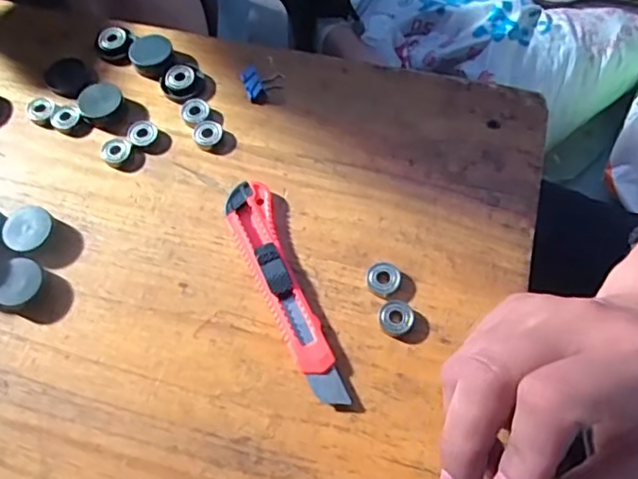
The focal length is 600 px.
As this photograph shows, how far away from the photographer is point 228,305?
1.250 ft

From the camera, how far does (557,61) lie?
94.0 centimetres

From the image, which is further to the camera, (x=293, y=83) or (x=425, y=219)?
(x=293, y=83)

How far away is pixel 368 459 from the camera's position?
0.336 metres

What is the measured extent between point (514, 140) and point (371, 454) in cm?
23.9

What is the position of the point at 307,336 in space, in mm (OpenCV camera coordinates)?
(-7, 59, 362)

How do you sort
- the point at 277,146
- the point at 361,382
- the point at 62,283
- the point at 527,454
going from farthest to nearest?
the point at 277,146 → the point at 62,283 → the point at 361,382 → the point at 527,454

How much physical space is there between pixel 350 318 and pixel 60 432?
0.606 feet

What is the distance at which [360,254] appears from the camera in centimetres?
39.2

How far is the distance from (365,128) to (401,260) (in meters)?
0.110

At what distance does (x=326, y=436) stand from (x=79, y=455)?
0.469 ft

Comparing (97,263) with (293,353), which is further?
(97,263)

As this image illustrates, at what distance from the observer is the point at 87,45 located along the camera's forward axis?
487mm

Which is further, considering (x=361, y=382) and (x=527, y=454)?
(x=361, y=382)

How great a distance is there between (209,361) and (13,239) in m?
0.159

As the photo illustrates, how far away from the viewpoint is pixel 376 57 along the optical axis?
1000mm

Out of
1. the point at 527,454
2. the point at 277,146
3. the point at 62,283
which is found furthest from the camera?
the point at 277,146

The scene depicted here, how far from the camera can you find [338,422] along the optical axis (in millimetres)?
346

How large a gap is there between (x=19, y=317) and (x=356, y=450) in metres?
0.230

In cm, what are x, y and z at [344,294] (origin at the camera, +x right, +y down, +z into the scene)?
(1.6, 3.5, 37.9)

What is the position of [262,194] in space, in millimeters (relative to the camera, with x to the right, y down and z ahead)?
(-38, -31, 408)

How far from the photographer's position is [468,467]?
19.0cm

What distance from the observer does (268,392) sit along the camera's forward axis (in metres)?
0.356
